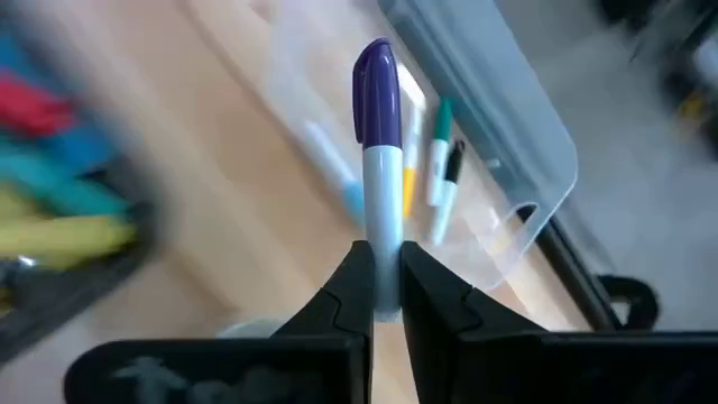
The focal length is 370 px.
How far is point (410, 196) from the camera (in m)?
0.283
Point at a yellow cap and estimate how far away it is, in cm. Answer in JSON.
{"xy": [412, 181], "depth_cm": 28.5}
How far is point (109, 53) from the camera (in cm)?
20.7
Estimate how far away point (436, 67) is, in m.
0.302
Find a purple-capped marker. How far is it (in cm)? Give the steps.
Location: (377, 108)
Endpoints: (363, 181), (401, 179)
Size in the image = sqrt((401 - 363)^2 + (181 - 179)^2) = 38 px
Actual size ≈ 1.1 cm
Depth = focal length * actual size / size in the image = 370 * 1.1 / 38 = 10.7 cm
